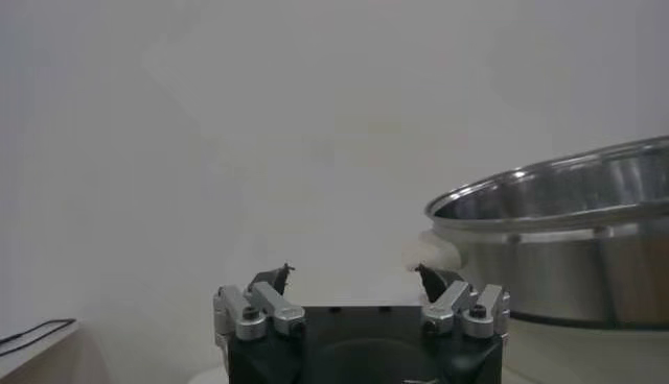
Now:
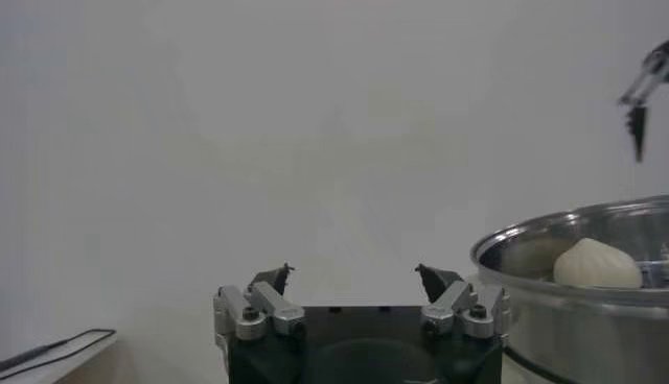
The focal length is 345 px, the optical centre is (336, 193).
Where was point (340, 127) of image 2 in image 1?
[299, 101]
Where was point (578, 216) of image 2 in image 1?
[526, 173]
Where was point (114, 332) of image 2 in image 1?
[74, 321]
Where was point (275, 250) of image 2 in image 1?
[240, 227]
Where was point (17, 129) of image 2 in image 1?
out of view
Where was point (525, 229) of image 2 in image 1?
[477, 187]
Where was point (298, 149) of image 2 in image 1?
[258, 124]
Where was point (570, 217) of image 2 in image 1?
[518, 175]
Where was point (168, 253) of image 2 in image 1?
[128, 236]
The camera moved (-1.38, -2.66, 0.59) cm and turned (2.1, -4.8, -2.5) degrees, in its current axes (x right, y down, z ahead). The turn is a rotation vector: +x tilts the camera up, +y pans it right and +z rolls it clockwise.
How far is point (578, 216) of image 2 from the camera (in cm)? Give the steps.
Match in image 1: (526, 173)
Lens distortion: small
With the camera's turn undone = (526, 173) rotated by (-2.1, 4.8, 2.5) degrees = (566, 194)
Parallax in y = 194 − 216 = -22 px
Pixels from centre = 194 − 193 = 1 px
Depth = (focal length × move down − pixels from centre × move ahead) / parallax = (345 × (-2.66) − 1 × 0.59) / (-22) = (-917.7 − 0.59) / (-22) = -918.29 / (-22) = 41.7 cm
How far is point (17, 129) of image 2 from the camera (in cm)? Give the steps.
Match in image 1: out of view, so can't triangulate
Estimated depth ≈ 62.5 cm
